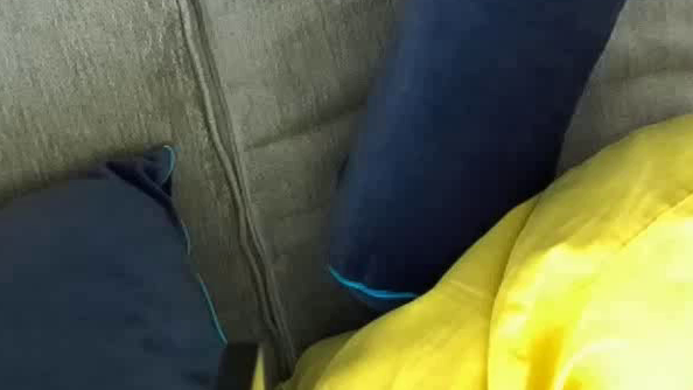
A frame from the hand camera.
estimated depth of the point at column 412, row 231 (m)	0.645
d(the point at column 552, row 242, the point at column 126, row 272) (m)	0.310
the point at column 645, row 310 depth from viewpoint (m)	0.557
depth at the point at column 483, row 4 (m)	0.621
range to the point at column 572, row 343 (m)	0.560
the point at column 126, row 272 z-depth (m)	0.636
